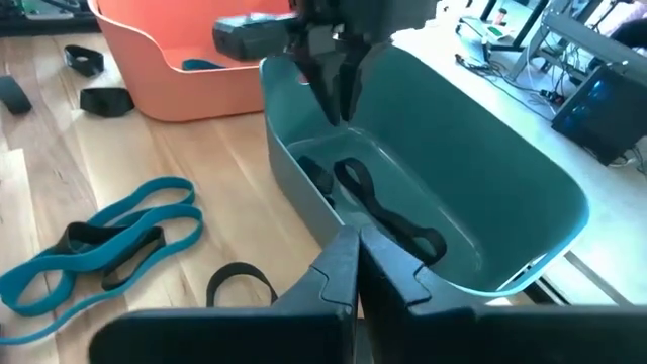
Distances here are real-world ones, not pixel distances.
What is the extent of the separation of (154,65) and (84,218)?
0.152 m

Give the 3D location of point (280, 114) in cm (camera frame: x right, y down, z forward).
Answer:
(-5.1, -7.1, 34.3)

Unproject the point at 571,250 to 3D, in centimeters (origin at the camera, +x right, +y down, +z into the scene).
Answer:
(120.1, 33.3, 160.7)

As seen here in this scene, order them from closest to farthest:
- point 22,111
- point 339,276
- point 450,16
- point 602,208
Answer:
point 339,276 < point 22,111 < point 602,208 < point 450,16

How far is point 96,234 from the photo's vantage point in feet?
0.797

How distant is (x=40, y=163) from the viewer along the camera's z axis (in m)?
0.307

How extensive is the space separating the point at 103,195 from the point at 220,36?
19.4 cm

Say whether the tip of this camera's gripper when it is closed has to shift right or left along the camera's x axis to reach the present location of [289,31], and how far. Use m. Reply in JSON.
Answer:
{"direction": "left", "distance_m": 0.038}

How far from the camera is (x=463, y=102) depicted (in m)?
0.329

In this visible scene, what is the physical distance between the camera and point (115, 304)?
0.241 m

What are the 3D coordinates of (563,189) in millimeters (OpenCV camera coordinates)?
(196, 5, 272)

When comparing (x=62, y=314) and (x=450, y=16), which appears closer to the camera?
(x=62, y=314)

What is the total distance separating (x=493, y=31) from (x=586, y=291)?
102.84 inches

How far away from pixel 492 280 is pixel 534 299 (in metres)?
0.057

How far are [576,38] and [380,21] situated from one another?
9.627ft

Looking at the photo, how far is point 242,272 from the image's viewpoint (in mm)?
273

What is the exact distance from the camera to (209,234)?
29.7 centimetres

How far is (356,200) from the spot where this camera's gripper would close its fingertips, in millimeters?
248

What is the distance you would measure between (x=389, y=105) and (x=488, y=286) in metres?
0.224

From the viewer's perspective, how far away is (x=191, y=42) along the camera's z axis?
0.473m

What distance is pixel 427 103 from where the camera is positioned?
360 mm

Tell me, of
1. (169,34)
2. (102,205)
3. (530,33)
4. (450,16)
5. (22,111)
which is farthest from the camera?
(450,16)

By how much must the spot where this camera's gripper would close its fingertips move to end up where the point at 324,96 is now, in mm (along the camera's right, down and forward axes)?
(-15, -92, 168)

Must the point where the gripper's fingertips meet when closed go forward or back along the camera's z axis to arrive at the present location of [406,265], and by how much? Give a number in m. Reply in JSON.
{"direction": "back", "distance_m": 0.035}

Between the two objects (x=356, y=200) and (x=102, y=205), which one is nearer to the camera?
(x=102, y=205)

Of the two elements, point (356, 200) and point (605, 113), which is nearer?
point (356, 200)

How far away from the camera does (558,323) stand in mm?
34
